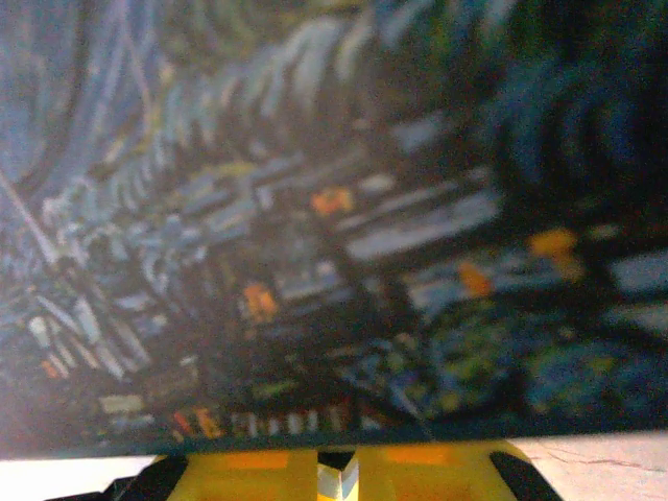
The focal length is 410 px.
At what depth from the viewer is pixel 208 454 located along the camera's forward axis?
6.4 cm

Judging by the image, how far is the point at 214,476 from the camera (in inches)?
2.31

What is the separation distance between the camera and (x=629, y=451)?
0.330 feet

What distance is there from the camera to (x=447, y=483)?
0.058 metres

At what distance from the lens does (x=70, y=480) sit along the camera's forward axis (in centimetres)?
28.4

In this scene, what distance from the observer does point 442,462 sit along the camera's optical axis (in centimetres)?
6.0

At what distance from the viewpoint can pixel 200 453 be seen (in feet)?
0.210

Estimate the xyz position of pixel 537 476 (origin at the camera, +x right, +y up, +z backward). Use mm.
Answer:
(29, -31, -57)

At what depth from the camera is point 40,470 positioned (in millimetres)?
303

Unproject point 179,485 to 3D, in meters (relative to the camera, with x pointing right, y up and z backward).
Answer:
(-0.021, -0.032, -0.056)

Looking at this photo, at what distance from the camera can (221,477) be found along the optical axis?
0.059 metres
